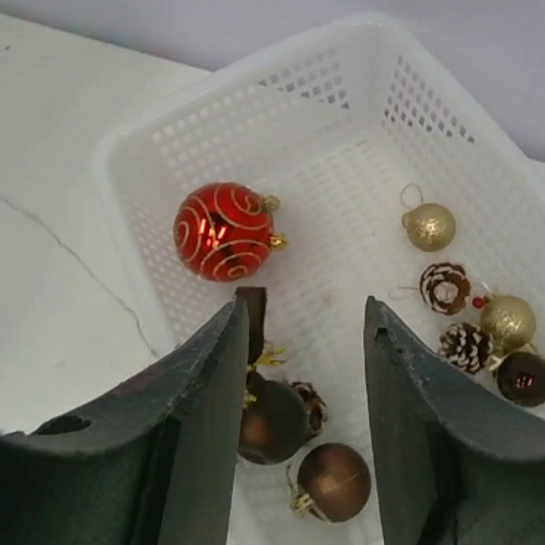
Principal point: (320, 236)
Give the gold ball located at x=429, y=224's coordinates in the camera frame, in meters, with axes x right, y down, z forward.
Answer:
(0.084, -0.009, 0.442)
